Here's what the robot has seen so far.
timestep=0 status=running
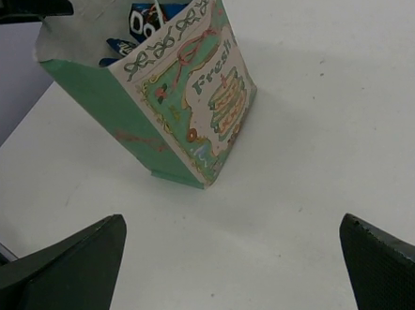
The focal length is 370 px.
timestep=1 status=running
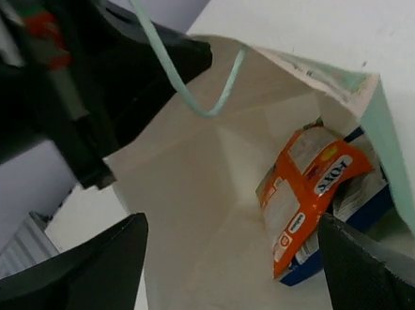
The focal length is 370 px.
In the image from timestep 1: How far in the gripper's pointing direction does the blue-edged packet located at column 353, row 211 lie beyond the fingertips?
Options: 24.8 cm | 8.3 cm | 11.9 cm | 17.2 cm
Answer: 8.3 cm
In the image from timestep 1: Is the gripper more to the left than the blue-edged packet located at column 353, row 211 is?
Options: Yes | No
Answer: Yes
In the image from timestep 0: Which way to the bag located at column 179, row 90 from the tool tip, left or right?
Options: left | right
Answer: left
